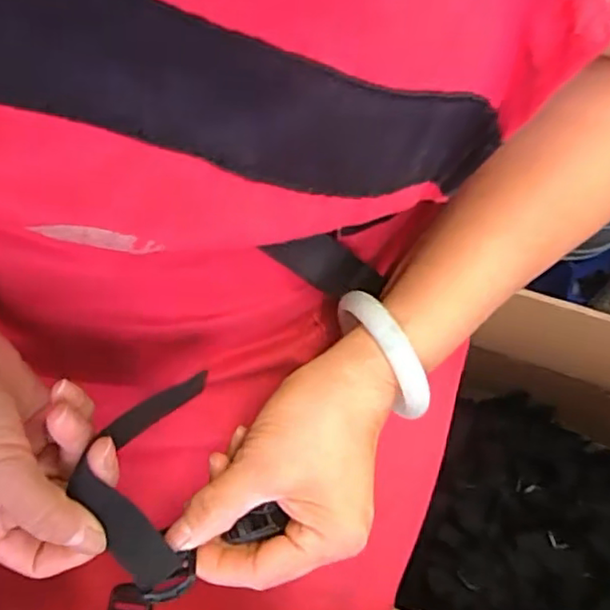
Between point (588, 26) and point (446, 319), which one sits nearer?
point (588, 26)

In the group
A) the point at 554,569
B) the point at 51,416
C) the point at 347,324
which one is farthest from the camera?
the point at 554,569

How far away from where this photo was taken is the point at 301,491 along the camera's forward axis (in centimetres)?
26.2

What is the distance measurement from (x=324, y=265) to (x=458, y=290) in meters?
0.064

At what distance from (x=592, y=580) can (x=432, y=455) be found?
0.587 meters

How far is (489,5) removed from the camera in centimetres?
19.4

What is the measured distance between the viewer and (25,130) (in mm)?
200

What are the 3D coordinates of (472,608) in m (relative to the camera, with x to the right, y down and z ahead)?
(0.236, 0.429, 0.845)

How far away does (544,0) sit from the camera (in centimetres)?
19.4

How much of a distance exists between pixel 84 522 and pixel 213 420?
13.1cm

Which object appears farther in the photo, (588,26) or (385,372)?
(385,372)

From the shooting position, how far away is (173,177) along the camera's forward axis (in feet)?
0.711

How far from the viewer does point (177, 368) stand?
33.0cm

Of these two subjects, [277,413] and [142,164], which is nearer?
[142,164]

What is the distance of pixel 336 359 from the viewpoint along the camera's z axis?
28.3cm

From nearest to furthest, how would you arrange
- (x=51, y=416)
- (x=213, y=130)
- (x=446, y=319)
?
(x=213, y=130) < (x=51, y=416) < (x=446, y=319)

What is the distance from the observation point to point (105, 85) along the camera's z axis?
19.6 centimetres

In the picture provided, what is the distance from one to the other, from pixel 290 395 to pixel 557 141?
161mm

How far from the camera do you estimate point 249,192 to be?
226mm

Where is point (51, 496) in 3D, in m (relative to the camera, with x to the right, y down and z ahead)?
(-0.108, 0.081, 0.244)

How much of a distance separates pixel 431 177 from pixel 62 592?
1.171 feet

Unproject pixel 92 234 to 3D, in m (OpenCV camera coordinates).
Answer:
(-0.075, -0.025, 0.216)

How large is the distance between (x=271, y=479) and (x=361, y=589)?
176mm
